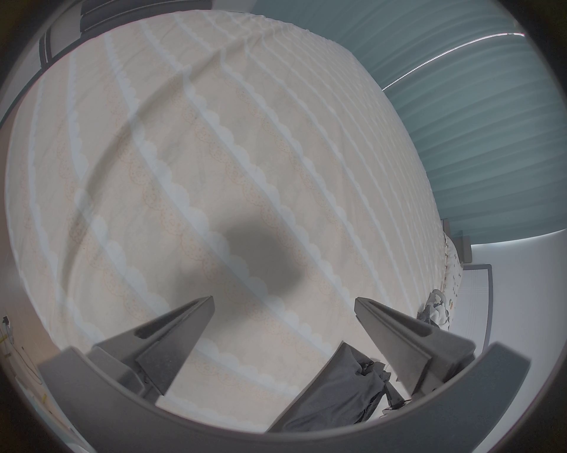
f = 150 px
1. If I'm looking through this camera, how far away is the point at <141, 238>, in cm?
~10.1 cm
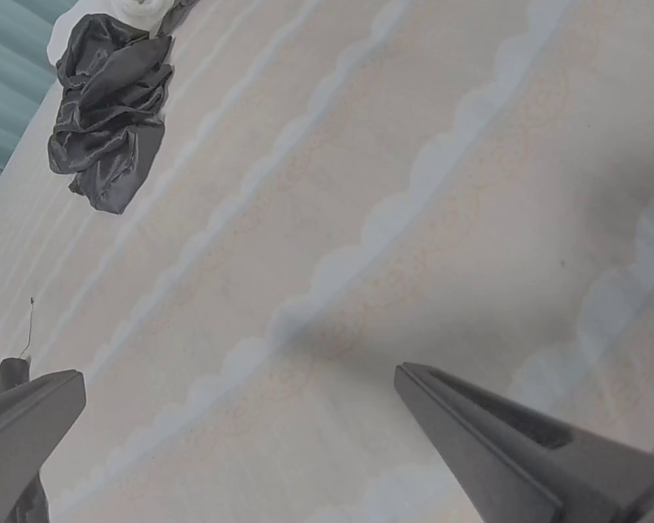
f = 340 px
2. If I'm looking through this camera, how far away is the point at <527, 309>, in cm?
~10.6 cm
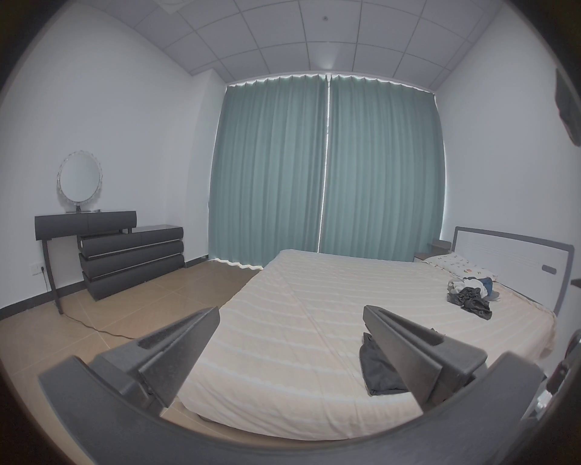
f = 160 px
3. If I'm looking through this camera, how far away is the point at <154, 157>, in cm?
~142.9 cm
